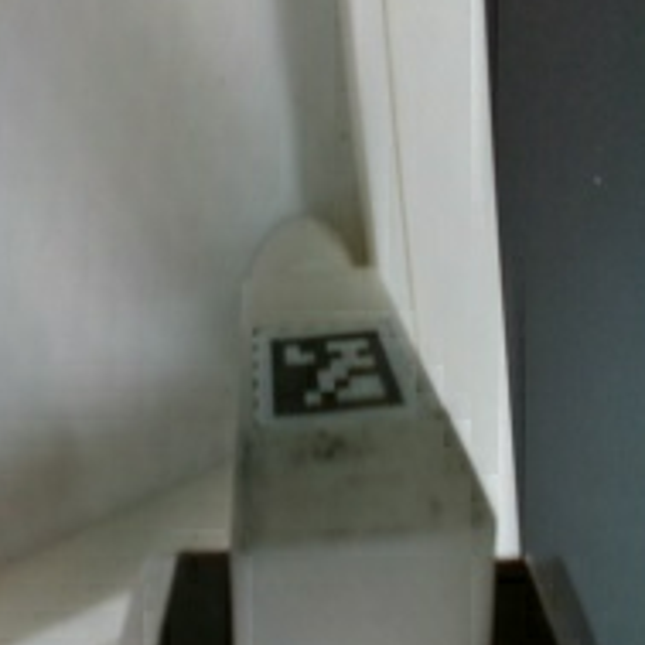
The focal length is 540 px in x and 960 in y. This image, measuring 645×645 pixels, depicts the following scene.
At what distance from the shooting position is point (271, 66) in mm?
138

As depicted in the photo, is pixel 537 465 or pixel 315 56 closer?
pixel 315 56

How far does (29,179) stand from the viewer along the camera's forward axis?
0.448 ft

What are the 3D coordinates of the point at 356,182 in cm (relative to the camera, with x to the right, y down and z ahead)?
(0.9, -2.1, 14.6)

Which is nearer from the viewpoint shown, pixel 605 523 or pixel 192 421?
pixel 192 421

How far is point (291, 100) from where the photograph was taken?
14.0 cm

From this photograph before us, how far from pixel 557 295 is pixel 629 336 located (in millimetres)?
26

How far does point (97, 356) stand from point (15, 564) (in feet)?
0.141

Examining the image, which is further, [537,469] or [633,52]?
[537,469]

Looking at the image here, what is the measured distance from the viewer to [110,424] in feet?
0.497

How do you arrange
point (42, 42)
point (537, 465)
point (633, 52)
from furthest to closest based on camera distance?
1. point (537, 465)
2. point (633, 52)
3. point (42, 42)

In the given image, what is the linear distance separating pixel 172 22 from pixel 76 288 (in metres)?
0.048

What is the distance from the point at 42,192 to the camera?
0.137 metres

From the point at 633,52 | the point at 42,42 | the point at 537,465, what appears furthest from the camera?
the point at 537,465

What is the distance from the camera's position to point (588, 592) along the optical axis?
18.6 cm

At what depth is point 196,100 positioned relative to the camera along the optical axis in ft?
0.451

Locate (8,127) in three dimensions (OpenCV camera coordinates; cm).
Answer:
(-7.9, -2.7, 13.4)

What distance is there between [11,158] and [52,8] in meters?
0.024

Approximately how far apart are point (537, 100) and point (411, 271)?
55mm

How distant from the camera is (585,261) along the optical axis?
0.162 metres

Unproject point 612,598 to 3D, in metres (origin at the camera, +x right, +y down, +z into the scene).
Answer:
(0.099, 0.053, 0.188)

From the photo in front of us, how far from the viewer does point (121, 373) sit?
14.9 cm

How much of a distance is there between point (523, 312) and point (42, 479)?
143 mm
